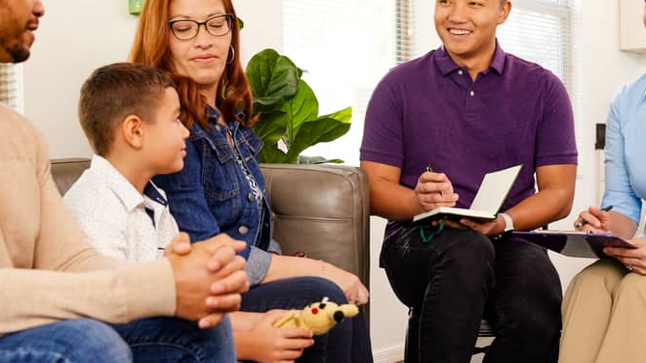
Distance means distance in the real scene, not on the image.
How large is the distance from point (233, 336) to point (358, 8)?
2490 millimetres

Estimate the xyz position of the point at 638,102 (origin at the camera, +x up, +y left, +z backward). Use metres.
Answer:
(0.20, -0.79, -2.33)

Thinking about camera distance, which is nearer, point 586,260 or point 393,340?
point 393,340

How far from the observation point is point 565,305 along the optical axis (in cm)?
212

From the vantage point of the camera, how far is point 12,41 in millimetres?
1387

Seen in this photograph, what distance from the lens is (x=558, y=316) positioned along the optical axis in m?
2.22

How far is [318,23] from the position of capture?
3.68 m

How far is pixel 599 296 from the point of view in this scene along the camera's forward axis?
2.06 meters

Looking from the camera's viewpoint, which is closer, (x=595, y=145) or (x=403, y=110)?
(x=403, y=110)

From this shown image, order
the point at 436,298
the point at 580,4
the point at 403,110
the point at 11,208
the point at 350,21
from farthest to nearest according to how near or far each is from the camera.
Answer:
the point at 580,4 > the point at 350,21 > the point at 403,110 > the point at 436,298 > the point at 11,208

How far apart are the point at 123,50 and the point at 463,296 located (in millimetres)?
1295

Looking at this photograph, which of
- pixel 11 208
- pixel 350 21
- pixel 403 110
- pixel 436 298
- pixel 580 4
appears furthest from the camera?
pixel 580 4

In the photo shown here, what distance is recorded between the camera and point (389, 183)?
242 centimetres

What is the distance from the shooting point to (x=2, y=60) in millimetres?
1418

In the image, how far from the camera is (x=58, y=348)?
1.22 m

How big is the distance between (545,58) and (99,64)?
3.10 meters

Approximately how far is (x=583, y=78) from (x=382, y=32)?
5.82ft

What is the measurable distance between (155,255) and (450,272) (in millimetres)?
689

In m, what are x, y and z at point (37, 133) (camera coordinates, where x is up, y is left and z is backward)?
(0.08, 0.46, -1.56)

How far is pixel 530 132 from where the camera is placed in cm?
244

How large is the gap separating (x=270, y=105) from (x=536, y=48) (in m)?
2.75

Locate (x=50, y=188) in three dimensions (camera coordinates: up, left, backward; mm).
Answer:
(-11, 440, -1560)

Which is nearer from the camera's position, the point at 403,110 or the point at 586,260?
the point at 403,110
